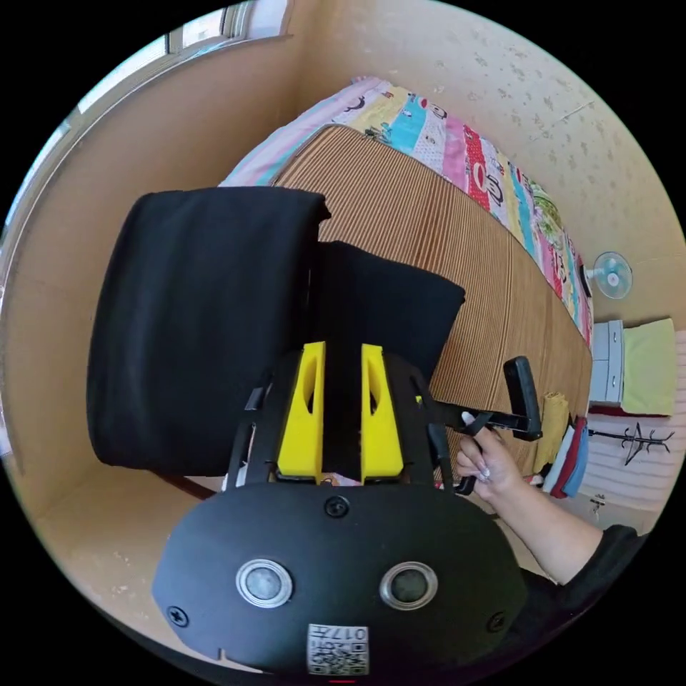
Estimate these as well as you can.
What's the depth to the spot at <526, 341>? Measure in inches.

17.9 in.

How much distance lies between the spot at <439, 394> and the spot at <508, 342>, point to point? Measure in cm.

27.4 cm.

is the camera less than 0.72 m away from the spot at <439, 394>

Yep.

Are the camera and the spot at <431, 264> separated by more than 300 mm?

Yep.

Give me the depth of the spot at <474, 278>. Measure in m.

0.410 m.

